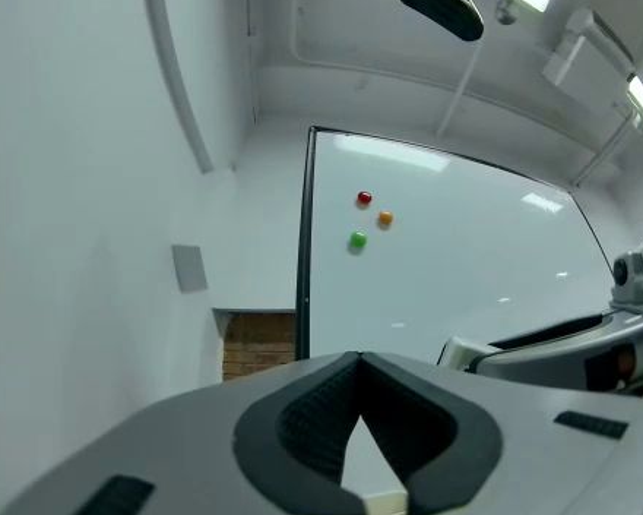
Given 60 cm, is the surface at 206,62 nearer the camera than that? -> no
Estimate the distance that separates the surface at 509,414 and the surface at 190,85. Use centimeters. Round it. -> about 129 cm
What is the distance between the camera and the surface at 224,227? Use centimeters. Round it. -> about 118 cm
